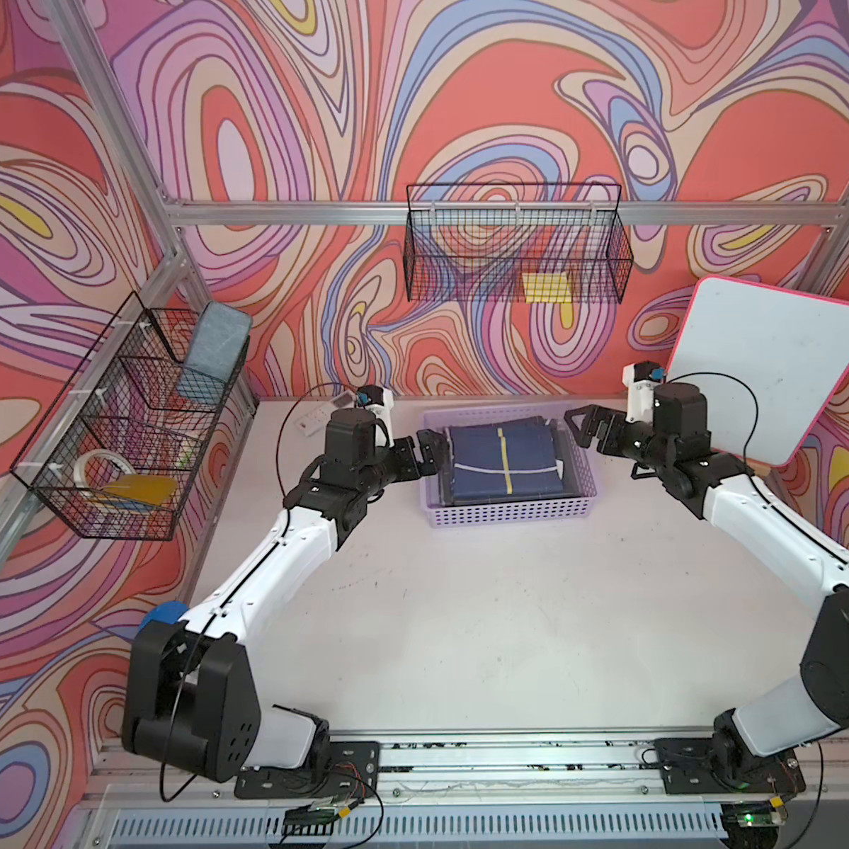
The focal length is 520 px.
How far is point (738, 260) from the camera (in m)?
1.015
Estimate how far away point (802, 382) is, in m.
0.894
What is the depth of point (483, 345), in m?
1.160
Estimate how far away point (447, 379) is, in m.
1.227
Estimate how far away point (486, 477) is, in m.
1.013
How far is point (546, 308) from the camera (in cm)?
109.3
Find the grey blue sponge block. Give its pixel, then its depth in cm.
(221, 335), 82.2 cm
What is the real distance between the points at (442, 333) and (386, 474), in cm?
51.0
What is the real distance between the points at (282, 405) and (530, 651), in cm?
80.4
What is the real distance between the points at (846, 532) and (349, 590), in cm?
90.7
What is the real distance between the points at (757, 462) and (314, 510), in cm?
87.2
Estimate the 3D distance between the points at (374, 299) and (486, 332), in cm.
24.7
